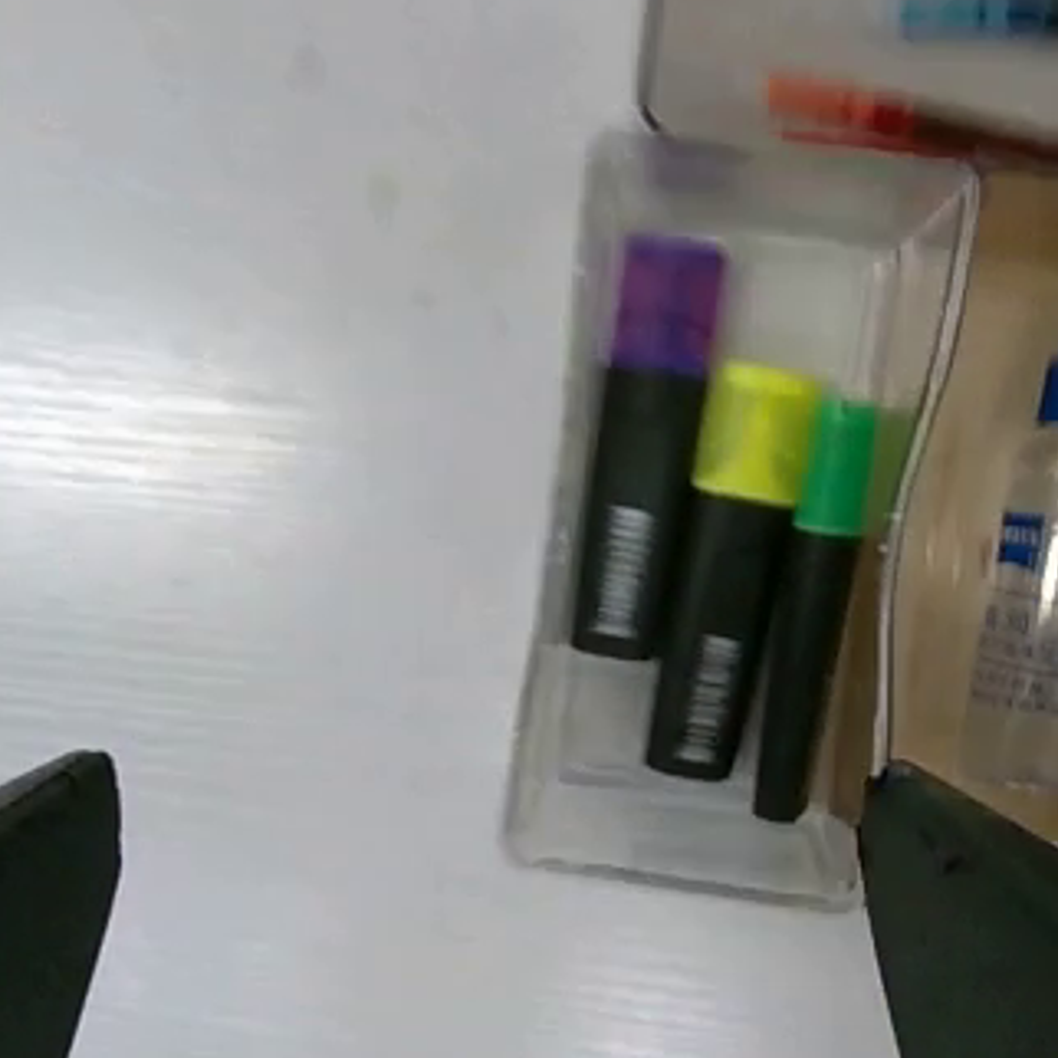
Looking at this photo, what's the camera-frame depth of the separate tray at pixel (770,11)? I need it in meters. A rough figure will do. 0.32
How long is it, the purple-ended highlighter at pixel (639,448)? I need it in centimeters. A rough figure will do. 10
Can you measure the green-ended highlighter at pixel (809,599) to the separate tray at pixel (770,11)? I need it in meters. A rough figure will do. 0.15
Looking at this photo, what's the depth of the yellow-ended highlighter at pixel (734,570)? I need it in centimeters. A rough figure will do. 32
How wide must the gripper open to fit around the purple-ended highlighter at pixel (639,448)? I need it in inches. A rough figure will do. 1
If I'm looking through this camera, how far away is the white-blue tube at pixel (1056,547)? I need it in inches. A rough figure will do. 12
